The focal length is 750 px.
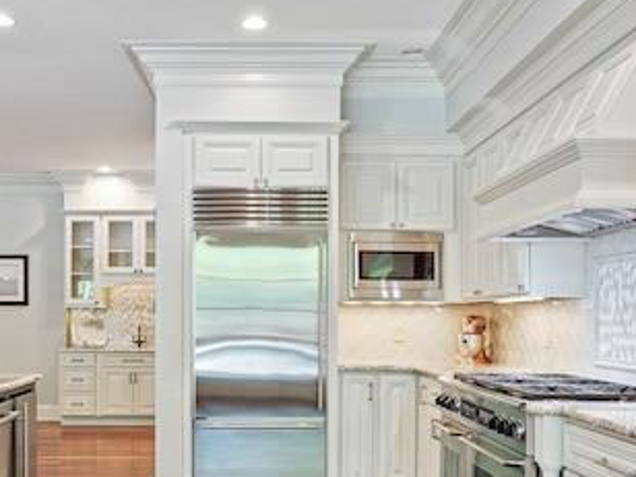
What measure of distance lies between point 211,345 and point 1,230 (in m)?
5.09

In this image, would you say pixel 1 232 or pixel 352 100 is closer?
pixel 352 100

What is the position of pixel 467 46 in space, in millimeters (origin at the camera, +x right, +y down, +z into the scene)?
(843, -1083, 4511)

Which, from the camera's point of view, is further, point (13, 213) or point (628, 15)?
point (13, 213)

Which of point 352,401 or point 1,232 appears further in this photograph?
point 1,232

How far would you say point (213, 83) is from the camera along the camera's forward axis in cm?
476

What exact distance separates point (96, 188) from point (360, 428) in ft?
16.1

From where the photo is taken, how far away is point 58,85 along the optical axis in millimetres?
5343

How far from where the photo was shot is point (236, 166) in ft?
15.4

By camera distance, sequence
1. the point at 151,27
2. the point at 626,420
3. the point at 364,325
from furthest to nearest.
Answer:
1. the point at 364,325
2. the point at 151,27
3. the point at 626,420

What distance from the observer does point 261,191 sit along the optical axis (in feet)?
15.3

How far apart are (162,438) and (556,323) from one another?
7.90ft

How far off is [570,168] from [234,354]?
2.36 metres

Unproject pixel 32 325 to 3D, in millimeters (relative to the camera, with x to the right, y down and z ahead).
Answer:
(-3303, 997, 8414)

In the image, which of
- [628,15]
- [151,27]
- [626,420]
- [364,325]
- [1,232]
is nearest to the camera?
[626,420]

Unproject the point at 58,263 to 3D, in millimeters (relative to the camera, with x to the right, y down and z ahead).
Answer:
(-2999, 287, 8516)

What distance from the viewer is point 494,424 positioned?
300 cm

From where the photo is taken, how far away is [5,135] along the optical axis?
669 centimetres

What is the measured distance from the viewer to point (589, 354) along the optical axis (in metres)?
3.81

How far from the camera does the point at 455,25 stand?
439cm

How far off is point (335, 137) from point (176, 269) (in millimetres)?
1287

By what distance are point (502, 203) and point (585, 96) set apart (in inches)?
25.4

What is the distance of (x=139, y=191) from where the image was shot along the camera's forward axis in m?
8.42
